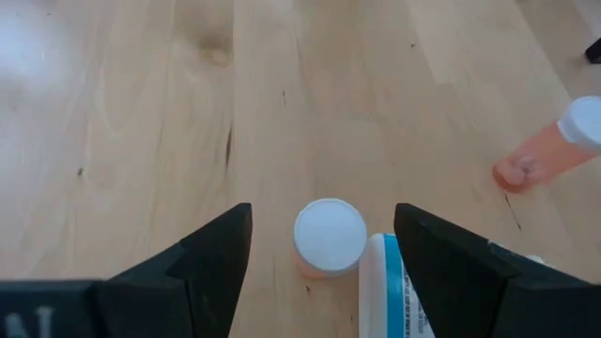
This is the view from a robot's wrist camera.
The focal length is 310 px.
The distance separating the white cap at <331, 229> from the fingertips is 0.3 cm.
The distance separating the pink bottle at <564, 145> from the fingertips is 12.0 cm.
